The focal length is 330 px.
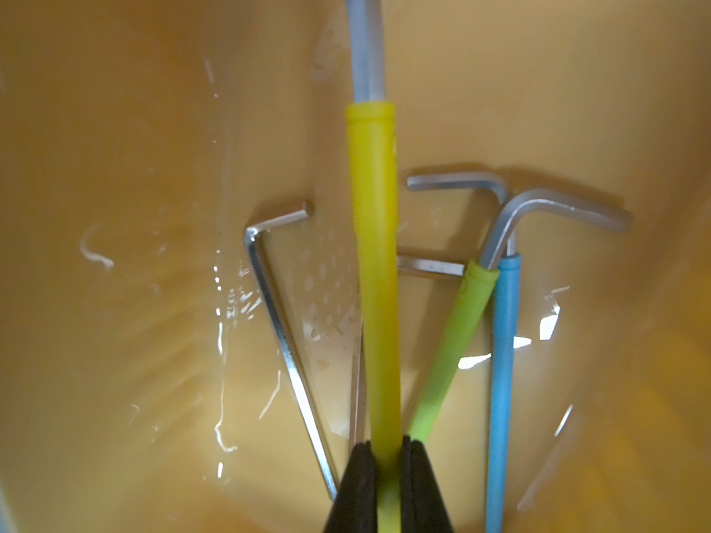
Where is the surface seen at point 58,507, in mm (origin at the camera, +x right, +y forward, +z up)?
(-83, 103, -64)

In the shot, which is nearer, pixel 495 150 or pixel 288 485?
pixel 495 150

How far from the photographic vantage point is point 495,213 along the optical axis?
0.088 m

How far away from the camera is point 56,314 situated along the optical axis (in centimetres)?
8.6

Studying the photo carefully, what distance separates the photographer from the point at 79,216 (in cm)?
8.3

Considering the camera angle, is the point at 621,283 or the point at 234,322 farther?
the point at 234,322

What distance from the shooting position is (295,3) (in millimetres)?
86

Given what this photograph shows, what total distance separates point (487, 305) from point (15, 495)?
131 millimetres

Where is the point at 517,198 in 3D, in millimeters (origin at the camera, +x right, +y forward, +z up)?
(43, 84, 17)

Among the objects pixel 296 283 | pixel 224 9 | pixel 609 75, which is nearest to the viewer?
pixel 609 75

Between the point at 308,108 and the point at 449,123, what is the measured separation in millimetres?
40

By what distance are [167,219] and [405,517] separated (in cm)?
9.7

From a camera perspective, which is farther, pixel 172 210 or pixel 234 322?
pixel 234 322

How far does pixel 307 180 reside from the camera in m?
0.104

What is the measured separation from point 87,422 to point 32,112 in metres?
0.077

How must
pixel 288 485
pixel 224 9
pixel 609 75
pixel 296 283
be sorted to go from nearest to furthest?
1. pixel 609 75
2. pixel 224 9
3. pixel 296 283
4. pixel 288 485

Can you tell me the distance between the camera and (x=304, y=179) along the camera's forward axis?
10.4cm

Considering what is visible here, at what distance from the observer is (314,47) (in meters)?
0.089

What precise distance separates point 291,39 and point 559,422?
0.438 feet

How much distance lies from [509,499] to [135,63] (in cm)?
17.0

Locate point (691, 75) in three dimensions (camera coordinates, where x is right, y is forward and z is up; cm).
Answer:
(7.3, 6.5, 3.9)

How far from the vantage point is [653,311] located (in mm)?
82

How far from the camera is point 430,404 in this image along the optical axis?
0.367ft
